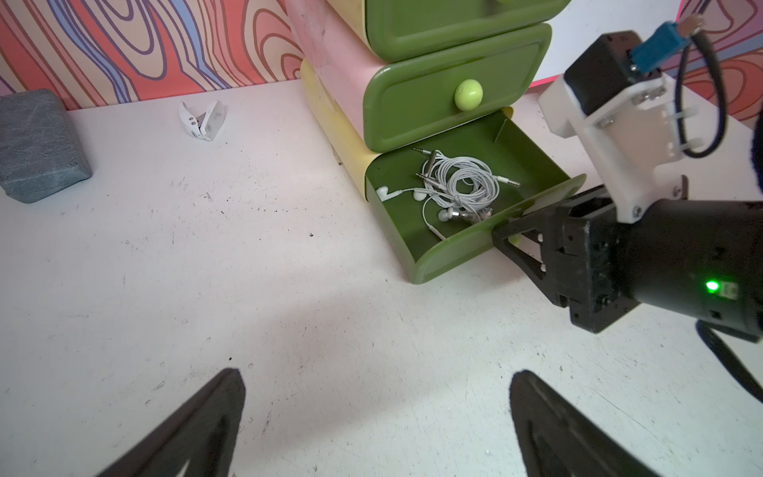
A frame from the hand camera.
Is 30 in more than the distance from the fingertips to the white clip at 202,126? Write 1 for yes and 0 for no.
1
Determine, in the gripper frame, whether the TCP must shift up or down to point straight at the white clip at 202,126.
Up
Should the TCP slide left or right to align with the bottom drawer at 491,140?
Right
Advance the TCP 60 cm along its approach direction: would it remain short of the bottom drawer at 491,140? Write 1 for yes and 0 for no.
0
